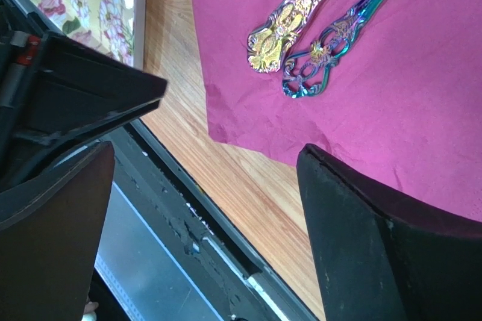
1. I need the distance from the fingertips to the magenta paper napkin located at x=452, y=110. Give it in mm.
106
